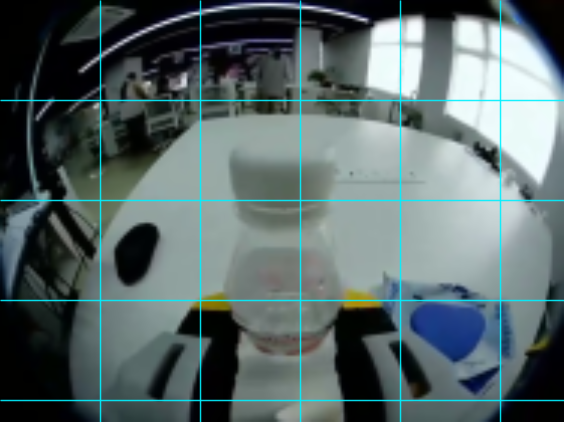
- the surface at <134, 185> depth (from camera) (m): 1.7
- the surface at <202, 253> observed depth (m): 0.2
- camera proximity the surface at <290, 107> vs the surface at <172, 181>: surface at <172, 181>
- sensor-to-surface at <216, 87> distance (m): 1.8
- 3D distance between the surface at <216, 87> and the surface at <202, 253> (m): 2.3
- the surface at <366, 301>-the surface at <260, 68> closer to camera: surface at <366, 301>
